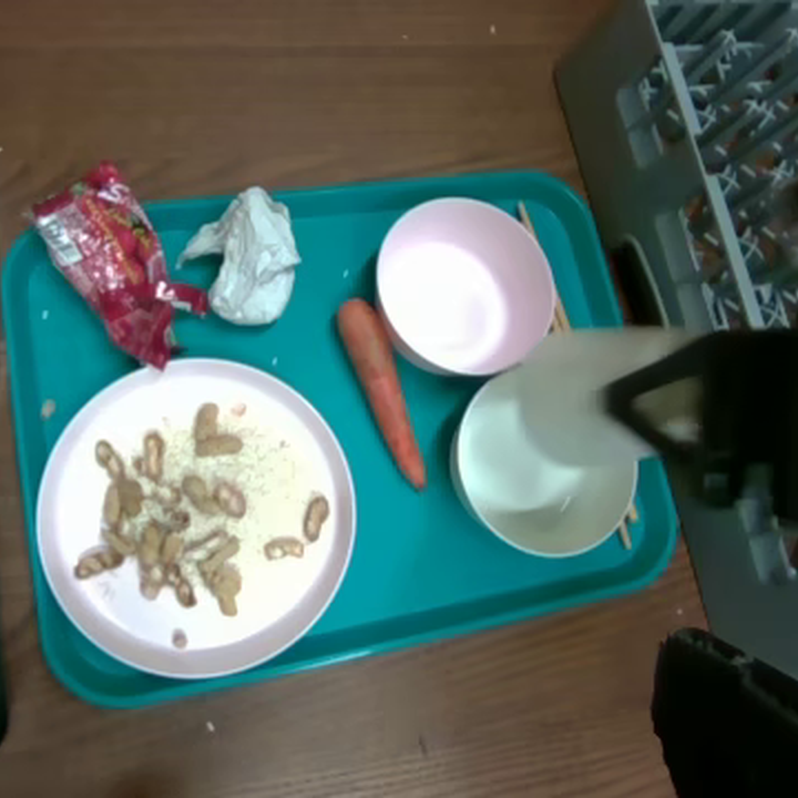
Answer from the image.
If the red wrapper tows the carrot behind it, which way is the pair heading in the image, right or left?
left

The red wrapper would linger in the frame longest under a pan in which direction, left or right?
left

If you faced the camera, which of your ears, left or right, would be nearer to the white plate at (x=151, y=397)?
right

